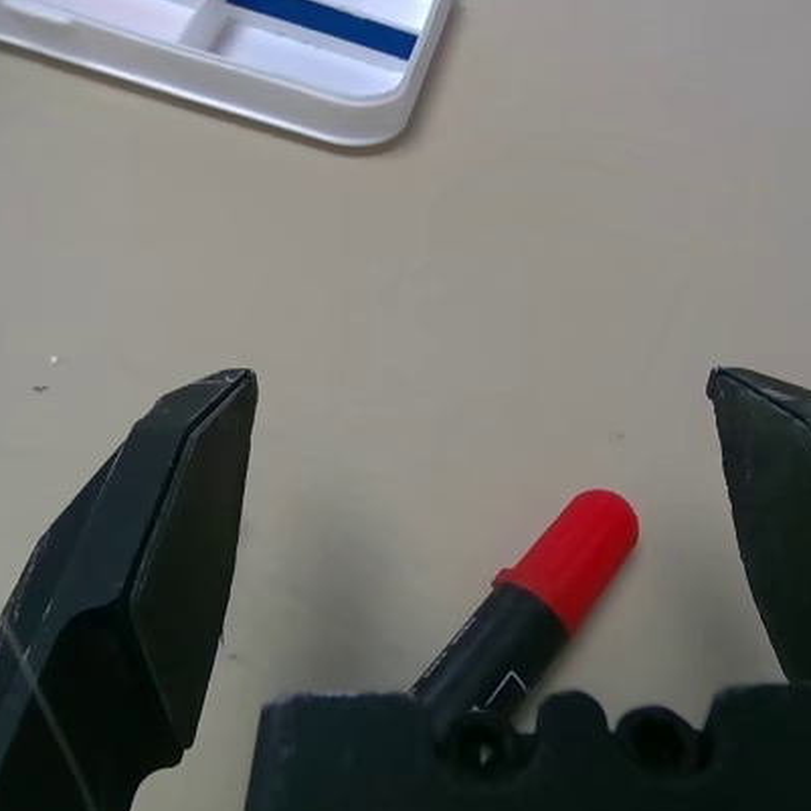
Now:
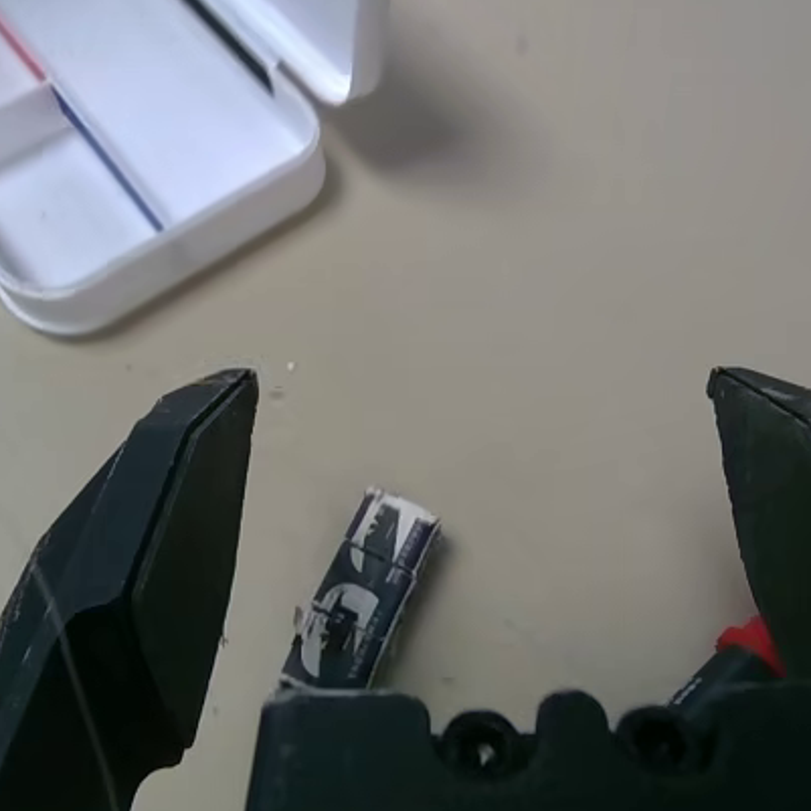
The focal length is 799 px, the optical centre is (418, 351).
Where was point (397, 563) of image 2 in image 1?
hidden
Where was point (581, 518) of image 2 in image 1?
[361, 479]
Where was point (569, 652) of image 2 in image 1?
[354, 609]
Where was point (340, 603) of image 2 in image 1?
hidden
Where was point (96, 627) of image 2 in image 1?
on the gripper
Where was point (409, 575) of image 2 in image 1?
hidden
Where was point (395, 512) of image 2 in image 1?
hidden
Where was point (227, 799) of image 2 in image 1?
out of view
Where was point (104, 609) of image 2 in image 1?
on the gripper
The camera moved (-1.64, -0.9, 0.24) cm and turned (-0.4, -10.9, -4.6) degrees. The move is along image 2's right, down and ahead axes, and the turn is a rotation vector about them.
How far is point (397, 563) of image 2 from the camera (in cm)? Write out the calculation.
Same point in image 1: hidden, so can't triangulate
Depth by eye ~ 15.3 cm
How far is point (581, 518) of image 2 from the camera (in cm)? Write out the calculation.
Same point in image 1: (361, 479)
Lens distortion: small
Without the rotation = (361, 479) rotated by (0.4, 10.9, 4.6) degrees = (503, 475)
Parallax in x = 503 - 581 = -78 px
Pixels from centre = 503 - 418 = 85 px
Depth = (focal length * move right - pixels from centre * move ahead) / parallax = (799 * (-1.64) - 85 * 0.24) / (-78) = (-1310.36 - 20.4) / (-78) = -1330.76 / (-78) = 17.1 cm
